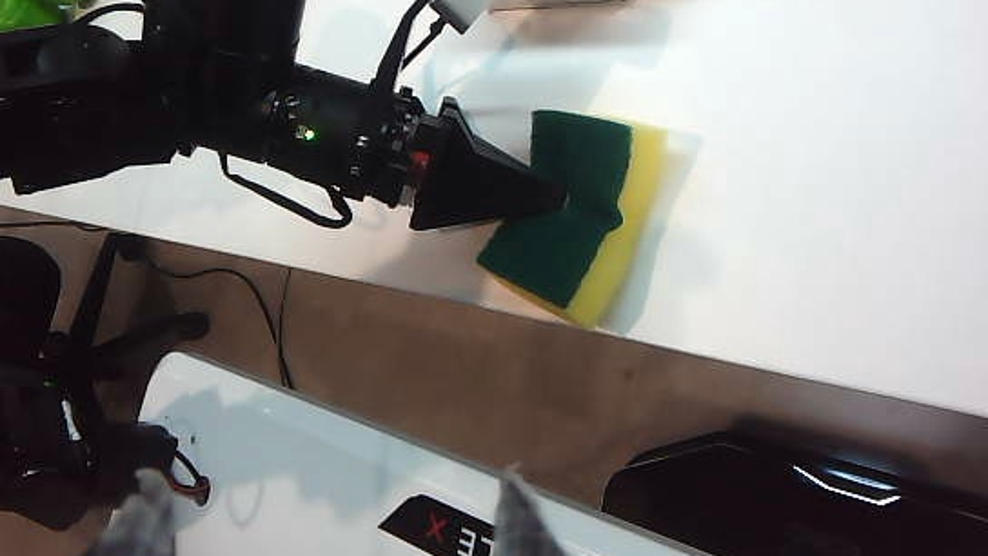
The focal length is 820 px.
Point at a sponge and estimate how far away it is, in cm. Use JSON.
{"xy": [565, 258], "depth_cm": 40.8}
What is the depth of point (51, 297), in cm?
181.7
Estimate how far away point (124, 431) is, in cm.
58.3
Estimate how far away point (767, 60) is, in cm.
39.0
